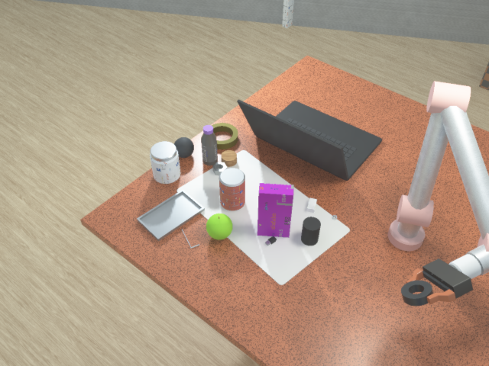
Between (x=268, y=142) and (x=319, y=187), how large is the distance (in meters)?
0.254

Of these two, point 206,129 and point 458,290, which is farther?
point 206,129

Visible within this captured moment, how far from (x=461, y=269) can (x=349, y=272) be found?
1.072ft

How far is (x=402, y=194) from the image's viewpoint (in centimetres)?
152.9

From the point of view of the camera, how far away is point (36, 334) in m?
2.046

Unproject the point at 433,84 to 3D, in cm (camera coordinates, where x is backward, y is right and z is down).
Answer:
(-116.7, 43.5, -22.8)

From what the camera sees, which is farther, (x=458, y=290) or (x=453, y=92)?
(x=453, y=92)

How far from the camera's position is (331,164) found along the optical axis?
4.971 feet

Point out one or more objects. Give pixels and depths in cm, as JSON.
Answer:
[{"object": "cylinder", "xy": [229, 158], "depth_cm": 159.7}, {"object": "tray", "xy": [170, 215], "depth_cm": 146.1}]

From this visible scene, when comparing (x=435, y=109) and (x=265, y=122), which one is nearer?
(x=435, y=109)

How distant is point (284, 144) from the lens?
1.609m

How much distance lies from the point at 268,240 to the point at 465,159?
54.5 centimetres

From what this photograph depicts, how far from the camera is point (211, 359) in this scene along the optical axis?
1.974 meters

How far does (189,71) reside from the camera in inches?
132.41

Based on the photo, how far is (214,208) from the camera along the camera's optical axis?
148.4cm

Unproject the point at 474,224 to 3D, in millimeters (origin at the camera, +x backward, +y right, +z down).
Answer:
(-1447, 657, 119)

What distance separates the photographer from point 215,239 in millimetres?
1384

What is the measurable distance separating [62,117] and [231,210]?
75.75 inches
